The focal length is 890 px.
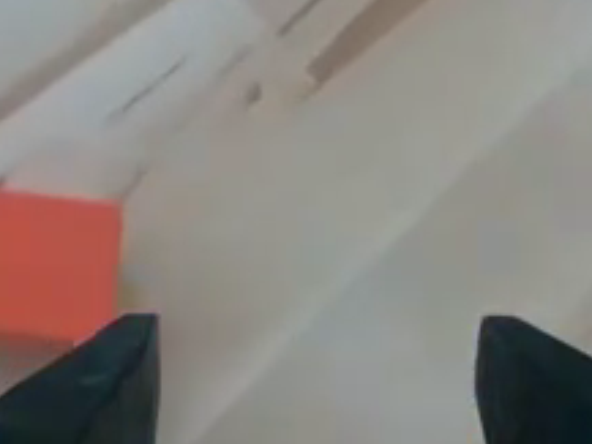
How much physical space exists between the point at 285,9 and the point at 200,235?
6.9cm

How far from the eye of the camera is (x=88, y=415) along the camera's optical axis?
2.97 inches

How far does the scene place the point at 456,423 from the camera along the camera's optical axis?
0.228 meters

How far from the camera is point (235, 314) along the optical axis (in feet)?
0.719

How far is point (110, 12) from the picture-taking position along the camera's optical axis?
0.750ft

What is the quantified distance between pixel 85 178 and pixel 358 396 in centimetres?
8.7

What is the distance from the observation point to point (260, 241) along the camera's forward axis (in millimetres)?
225

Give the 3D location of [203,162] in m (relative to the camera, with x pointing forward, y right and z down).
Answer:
(0.226, -0.024, -0.015)

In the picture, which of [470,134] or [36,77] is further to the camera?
[470,134]

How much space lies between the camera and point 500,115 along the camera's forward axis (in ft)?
0.835

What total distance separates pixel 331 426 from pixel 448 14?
122 mm

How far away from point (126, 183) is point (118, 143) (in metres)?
0.011

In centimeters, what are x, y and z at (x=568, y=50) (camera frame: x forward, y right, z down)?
(26.7, 8.1, -5.1)

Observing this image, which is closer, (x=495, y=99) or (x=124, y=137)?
(x=124, y=137)

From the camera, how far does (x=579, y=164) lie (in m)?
0.258

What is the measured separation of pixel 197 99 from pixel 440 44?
0.242ft

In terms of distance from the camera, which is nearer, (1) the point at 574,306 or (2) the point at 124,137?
(2) the point at 124,137

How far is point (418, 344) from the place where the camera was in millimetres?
230

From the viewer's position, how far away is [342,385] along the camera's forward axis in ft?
0.729

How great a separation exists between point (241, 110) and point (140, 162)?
0.031 m

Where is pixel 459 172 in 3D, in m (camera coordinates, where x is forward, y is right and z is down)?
(0.246, 0.045, -0.014)
